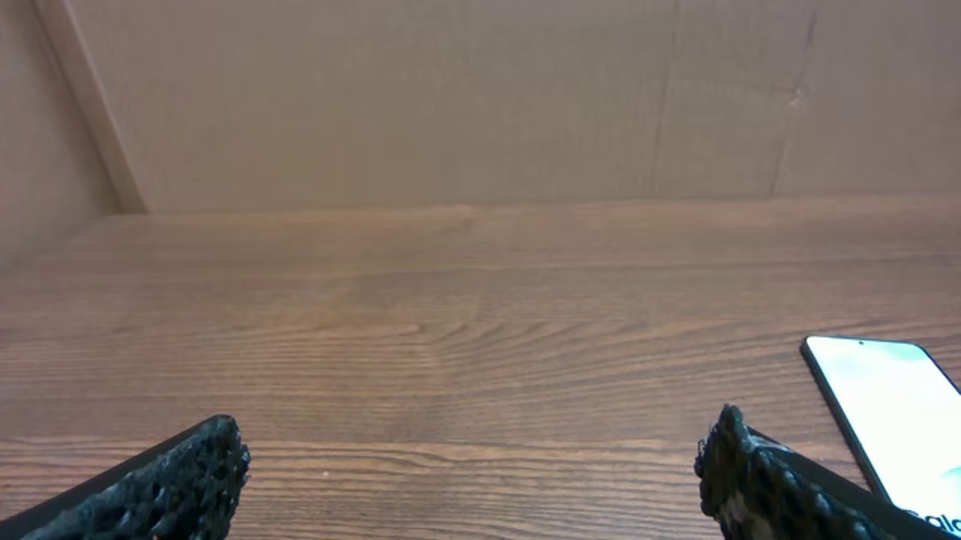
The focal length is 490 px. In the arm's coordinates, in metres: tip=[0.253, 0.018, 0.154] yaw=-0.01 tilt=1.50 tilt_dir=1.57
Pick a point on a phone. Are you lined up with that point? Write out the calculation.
Phone: at (892, 396)
Going straight down, the gripper lands: below the picture
Gap right in the picture ≈ 0.251 m
Gap up in the picture ≈ 0.159 m
Picture right, in the arm's axes = (cos(yaw), sin(yaw)) = (cos(-0.01), sin(-0.01)) = (1.000, -0.010)
Picture up, in the arm's axes = (-sin(yaw), cos(yaw)) = (0.010, 1.000)
Move = gap right · picture right + gap up · picture up = 0.251 · (1.000, -0.010) + 0.159 · (0.010, 1.000) = (0.253, 0.156) m
Goal = tip + move = (0.253, 0.018) + (0.253, 0.156) = (0.506, 0.174) m
Length of the move = √(0.253² + 0.156²) = 0.297 m
Lined up (within 0.02 m)? 0.297 ≥ 0.02, so no
